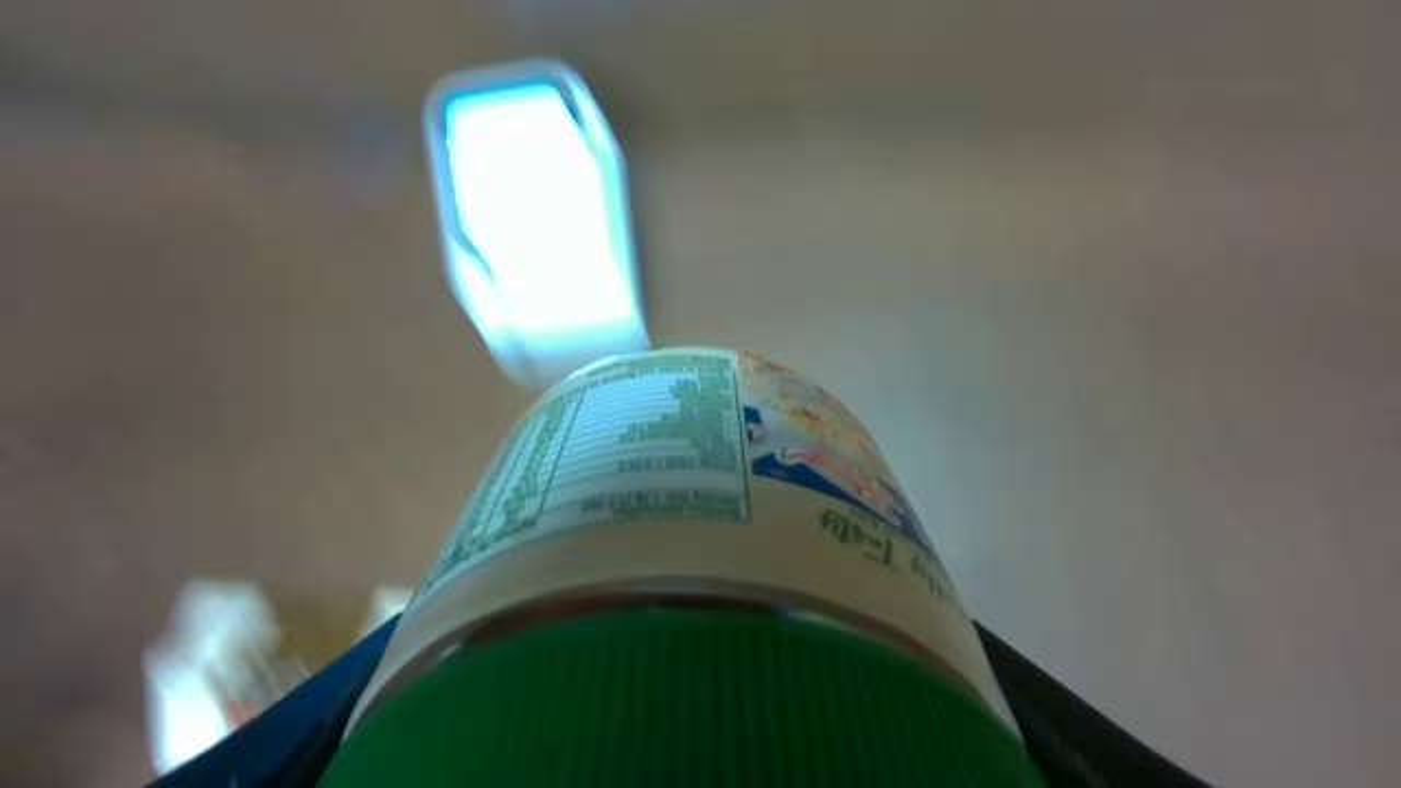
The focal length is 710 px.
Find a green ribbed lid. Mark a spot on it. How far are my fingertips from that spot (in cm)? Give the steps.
Where the fingertips would meet: at (693, 651), depth ≈ 9.5 cm
Green ribbed lid: at (664, 697), depth ≈ 5.2 cm
Ahead = object depth - fingertip depth = 5.2 - 9.5 = -4.3 cm
Right of the fingertips ≈ -0.2 cm
Down from the fingertips ≈ -1.2 cm
Total distance = √(ahead² + right² + down²) = √((-4.3)² + (-0.2)² + (-1.2)²) = 4.5 cm
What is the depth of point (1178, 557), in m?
0.36
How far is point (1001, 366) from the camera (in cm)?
40.1
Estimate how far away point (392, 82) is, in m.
0.44
